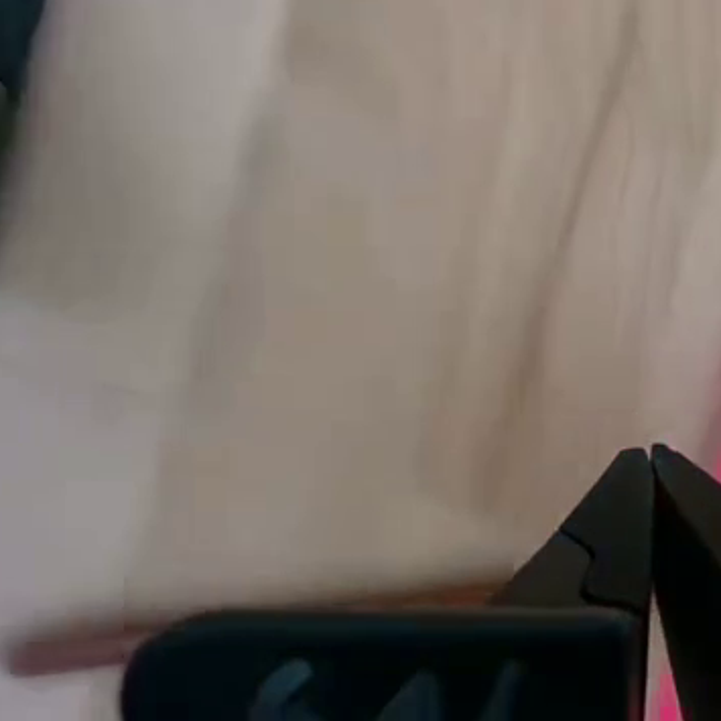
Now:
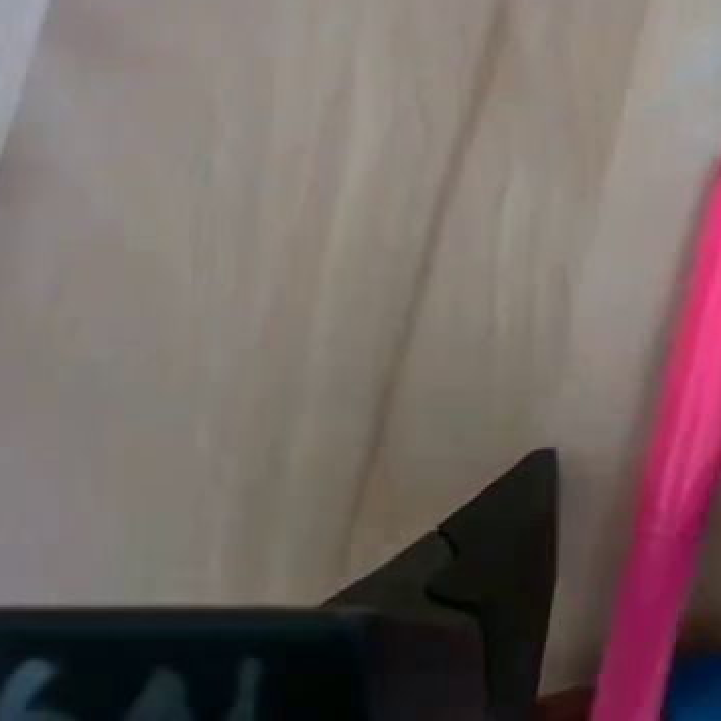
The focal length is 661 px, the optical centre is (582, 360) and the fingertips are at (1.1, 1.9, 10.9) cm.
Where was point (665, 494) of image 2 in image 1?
out of view
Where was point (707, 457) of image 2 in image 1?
out of view
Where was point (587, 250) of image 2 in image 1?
[694, 222]
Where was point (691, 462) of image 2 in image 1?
out of view
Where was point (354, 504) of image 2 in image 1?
[509, 423]
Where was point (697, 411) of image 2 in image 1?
out of view
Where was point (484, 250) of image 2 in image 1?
[613, 221]
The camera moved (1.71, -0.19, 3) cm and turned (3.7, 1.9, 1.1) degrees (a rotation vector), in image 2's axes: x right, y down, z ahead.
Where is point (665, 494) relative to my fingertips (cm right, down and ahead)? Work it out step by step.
In image 1: out of view, so can't triangulate
Estimated depth ~ 10.0 cm
Right of the camera = (x - centre x) * depth / focal length = (665 - 582) * 10.0 / 661 = 1.3 cm
Down from the camera = (y - centre y) * depth / focal length = (494 - 360) * 10.0 / 661 = 2.0 cm
Offset = (right, down, depth) - fingertips = (1.3, 2.0, 10.0) - (1.1, 1.9, 10.9) = (0.2, 0.1, -0.9) cm
If I closed now, would that point be between the fingertips? yes
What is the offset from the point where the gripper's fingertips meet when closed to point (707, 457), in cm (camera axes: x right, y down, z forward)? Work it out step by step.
In image 1: out of view, so can't triangulate
Estimated depth ~ 10.1 cm
Right of the camera = (x - centre x) * depth / focal length = (707 - 582) * 10.1 / 661 = 1.9 cm
Down from the camera = (y - centre y) * depth / focal length = (457 - 360) * 10.1 / 661 = 1.5 cm
Offset = (right, down, depth) - fingertips = (1.9, 1.5, 10.1) - (1.1, 1.9, 10.9) = (0.8, -0.4, -0.8) cm
If I closed now, would that point be between the fingertips? yes
